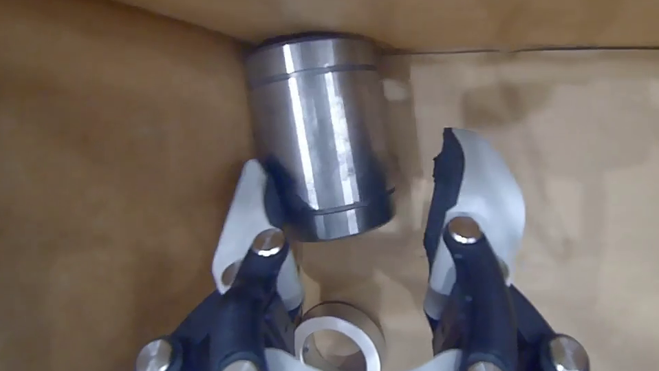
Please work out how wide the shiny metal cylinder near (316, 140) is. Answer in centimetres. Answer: 4.7 centimetres
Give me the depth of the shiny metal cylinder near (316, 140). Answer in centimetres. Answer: 10.7 centimetres
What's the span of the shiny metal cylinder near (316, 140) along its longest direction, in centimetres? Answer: 6.7 centimetres
